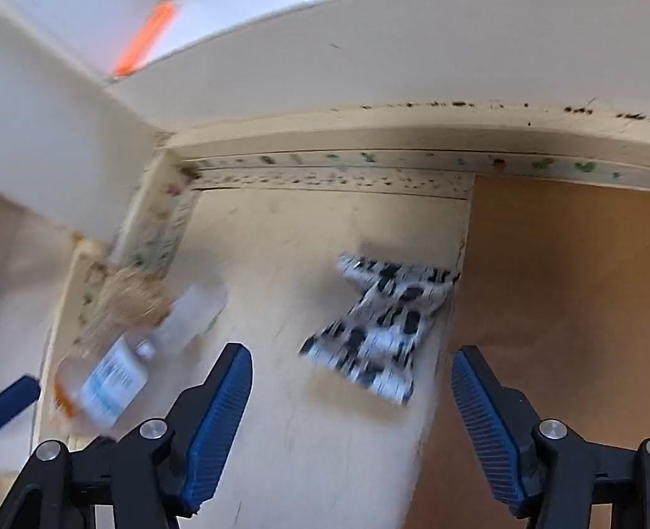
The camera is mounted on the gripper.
the bottle at (132, 361) depth beyond the wooden board at (585, 330): 0.074 meters.
the wrapper at (377, 324) range from camera: 0.180 meters.
the surface at (140, 267) distance from viewpoint: 0.297 meters.
dist the wrapper at (377, 324) to the bottle at (132, 361): 0.156 meters.
closest between the surface at (600, 349) and the surface at (93, 67): The surface at (600, 349).
camera-nearest of the surface at (570, 34) and the surface at (58, 320): The surface at (570, 34).
d(the wooden board at (585, 330), the surface at (600, 349)): 0.012 meters.
the surface at (157, 245) depth (from camera): 0.308 meters.
